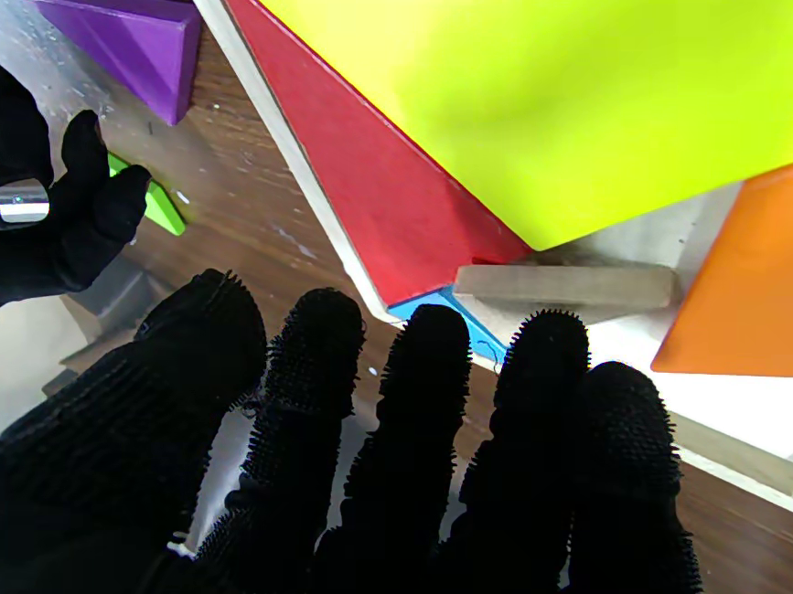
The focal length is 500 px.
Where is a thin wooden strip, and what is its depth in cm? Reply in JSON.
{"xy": [564, 285], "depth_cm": 11.8}
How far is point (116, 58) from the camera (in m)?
0.176
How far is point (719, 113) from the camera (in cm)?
6.7
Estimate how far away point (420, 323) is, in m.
0.120
